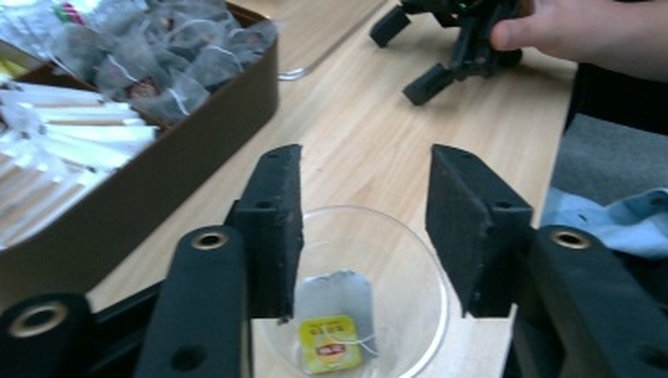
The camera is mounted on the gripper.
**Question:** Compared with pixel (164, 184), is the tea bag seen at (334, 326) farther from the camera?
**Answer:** No

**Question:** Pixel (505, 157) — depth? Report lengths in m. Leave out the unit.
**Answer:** 0.321

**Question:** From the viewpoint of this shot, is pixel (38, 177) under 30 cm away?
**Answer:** Yes

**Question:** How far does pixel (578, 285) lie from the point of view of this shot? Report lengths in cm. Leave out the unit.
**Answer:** 6.3

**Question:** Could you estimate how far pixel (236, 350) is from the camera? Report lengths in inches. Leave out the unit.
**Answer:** 2.1

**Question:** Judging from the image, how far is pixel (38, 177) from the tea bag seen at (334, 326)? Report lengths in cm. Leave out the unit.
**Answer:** 17.7

